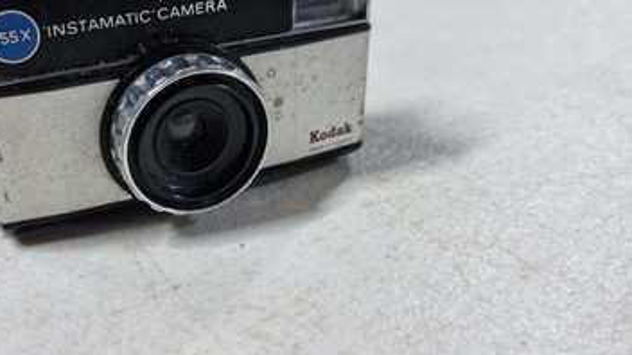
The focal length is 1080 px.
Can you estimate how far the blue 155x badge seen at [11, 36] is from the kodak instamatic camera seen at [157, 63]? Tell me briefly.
Just about 3.6cm.
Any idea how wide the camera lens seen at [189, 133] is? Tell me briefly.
About 3.9cm, judging by the image.
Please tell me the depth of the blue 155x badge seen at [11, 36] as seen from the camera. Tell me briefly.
I'd say 25.3cm.
